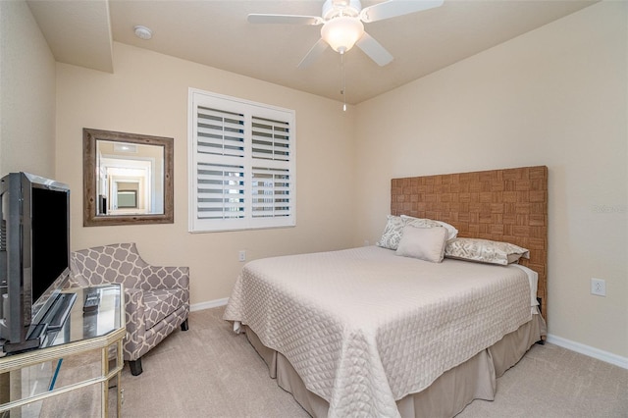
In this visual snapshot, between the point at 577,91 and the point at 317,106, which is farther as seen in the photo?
the point at 317,106

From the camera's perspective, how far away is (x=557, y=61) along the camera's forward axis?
2357 mm

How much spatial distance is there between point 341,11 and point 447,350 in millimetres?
2087

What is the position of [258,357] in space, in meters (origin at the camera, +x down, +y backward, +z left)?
(1.13, -2.17, 0.42)

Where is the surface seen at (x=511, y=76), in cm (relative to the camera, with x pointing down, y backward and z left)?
(-122, -263, -181)

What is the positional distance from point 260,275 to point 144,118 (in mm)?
2011

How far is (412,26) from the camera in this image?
2408 millimetres

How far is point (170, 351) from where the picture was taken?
2.24m

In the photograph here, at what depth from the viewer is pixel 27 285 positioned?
1010mm

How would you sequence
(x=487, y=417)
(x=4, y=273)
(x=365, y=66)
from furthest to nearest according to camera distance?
(x=365, y=66), (x=487, y=417), (x=4, y=273)

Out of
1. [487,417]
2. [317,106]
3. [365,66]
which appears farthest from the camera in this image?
[317,106]

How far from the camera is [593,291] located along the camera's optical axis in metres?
2.20

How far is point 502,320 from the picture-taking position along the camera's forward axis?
188 cm

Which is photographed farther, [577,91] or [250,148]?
[250,148]

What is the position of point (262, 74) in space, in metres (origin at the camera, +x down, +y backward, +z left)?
(-1.56, -3.32, 0.60)

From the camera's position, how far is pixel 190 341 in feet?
7.88

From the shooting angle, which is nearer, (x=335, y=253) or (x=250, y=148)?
(x=335, y=253)

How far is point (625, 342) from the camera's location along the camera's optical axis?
2055mm

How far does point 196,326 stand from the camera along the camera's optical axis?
8.86 ft

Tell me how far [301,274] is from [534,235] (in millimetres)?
1995

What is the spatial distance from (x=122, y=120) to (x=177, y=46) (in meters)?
0.88

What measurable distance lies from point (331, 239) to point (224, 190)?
1687mm

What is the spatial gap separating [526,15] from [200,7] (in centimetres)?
256
